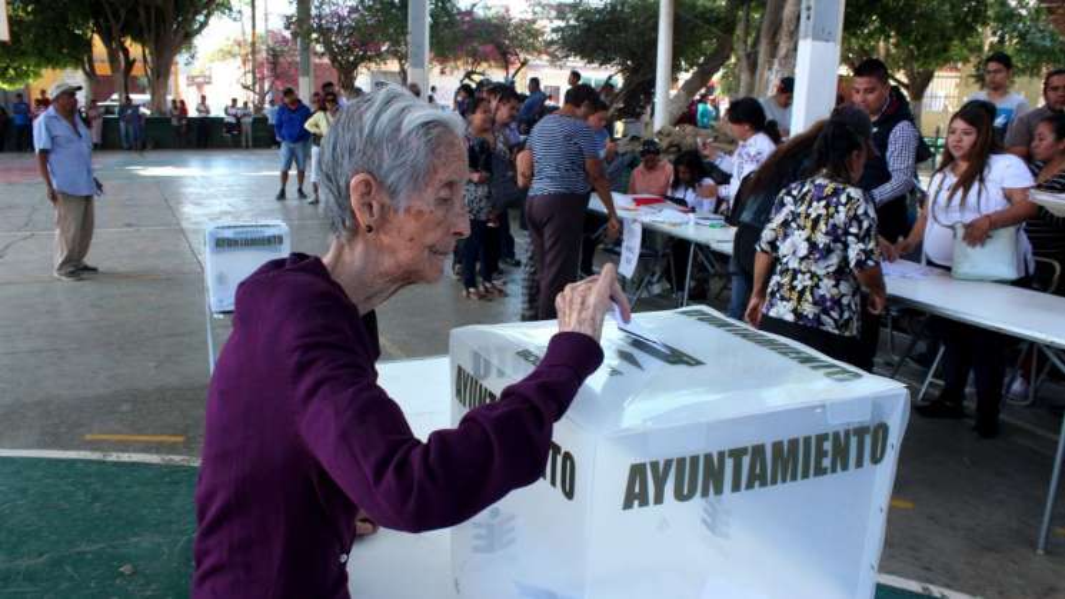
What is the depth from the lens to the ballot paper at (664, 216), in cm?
641.0
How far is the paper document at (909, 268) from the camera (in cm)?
440.2
